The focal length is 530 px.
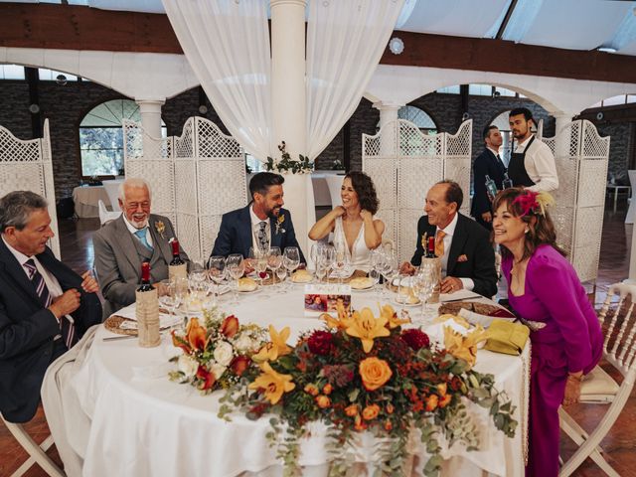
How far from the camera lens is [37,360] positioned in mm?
2316

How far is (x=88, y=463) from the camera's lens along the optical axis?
5.28 feet

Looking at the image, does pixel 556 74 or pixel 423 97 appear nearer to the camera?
pixel 556 74

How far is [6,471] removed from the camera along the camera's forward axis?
255 centimetres

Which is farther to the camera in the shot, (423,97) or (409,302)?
(423,97)

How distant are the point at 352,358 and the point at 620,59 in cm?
1027

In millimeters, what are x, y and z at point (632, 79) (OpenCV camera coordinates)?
(5708, -2877, 9609)

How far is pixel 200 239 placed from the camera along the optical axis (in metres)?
5.05

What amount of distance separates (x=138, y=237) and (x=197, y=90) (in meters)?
12.0

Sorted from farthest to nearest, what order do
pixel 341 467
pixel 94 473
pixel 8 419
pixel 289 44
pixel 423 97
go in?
pixel 423 97 → pixel 289 44 → pixel 8 419 → pixel 94 473 → pixel 341 467

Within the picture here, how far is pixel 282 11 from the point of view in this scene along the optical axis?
4.58 metres

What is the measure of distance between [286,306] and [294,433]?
3.53ft

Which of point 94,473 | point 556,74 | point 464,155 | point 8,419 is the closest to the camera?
point 94,473

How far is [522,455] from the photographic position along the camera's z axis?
1.86m

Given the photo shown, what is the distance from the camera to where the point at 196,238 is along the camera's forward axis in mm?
5078

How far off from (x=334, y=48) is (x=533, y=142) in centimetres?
203

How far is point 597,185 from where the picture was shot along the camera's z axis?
233 inches

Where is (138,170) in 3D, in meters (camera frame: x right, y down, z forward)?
(-1.75, -0.66, 5.17)

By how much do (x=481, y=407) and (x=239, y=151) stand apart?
4066mm

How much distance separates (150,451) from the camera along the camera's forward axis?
156cm

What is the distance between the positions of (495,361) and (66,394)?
156cm

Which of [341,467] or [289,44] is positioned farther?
[289,44]

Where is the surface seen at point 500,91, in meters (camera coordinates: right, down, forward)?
(5.82, -4.68, 16.89)
